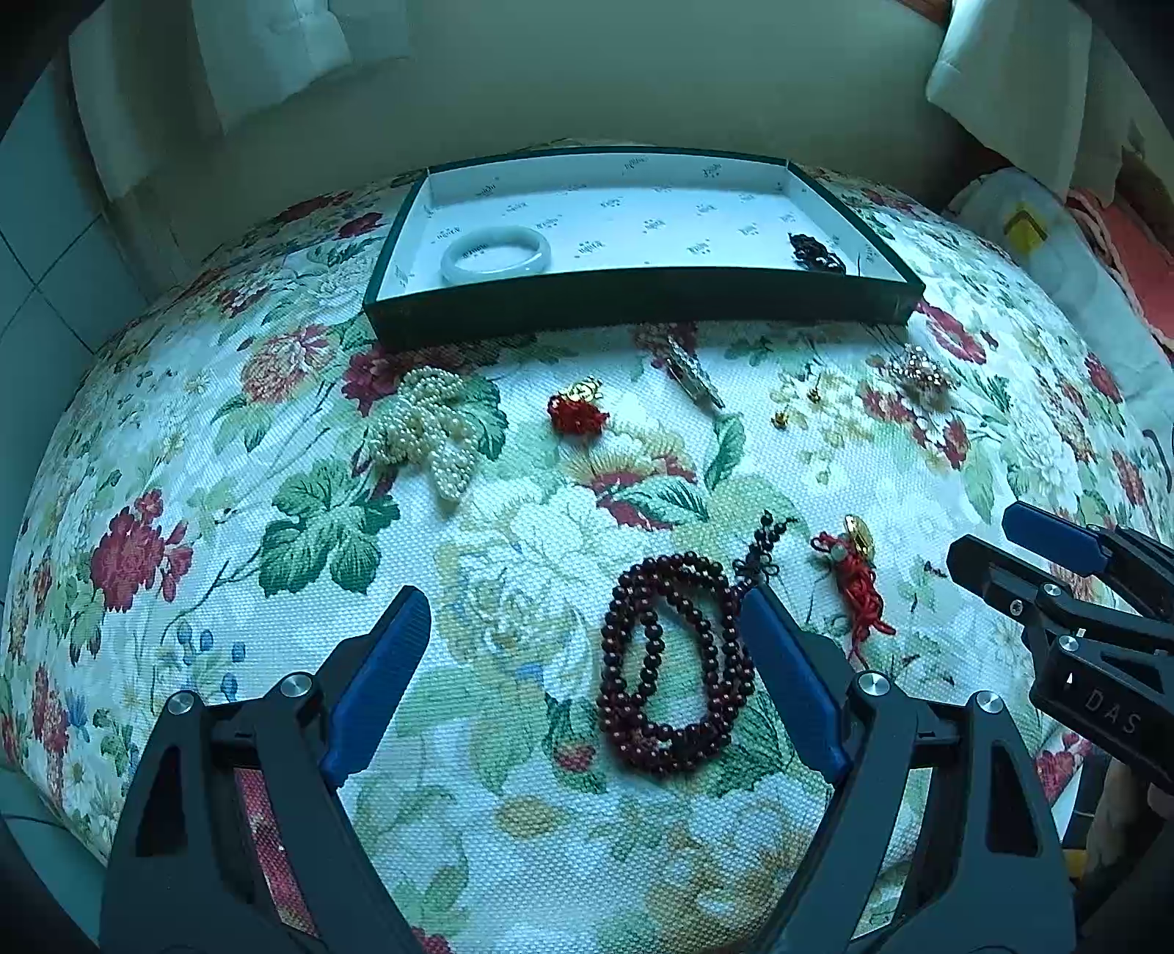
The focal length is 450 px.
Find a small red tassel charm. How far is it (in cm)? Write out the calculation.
Position in the image: (580, 412)
Opposite edges: (550, 418), (598, 406)
Size in the image = sqrt((598 - 550)^2 + (418 - 406)^2) = 49 px
Actual size ≈ 2.1 cm
Depth = focal length * actual size / size in the image = 450 * 2.1 / 49 = 19.3 cm
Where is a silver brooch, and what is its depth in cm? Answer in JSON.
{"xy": [694, 379], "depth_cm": 19.7}
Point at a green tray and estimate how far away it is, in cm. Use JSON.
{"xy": [639, 298], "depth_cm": 21.3}
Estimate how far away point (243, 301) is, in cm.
26.9
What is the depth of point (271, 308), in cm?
25.8
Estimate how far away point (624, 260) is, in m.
0.261
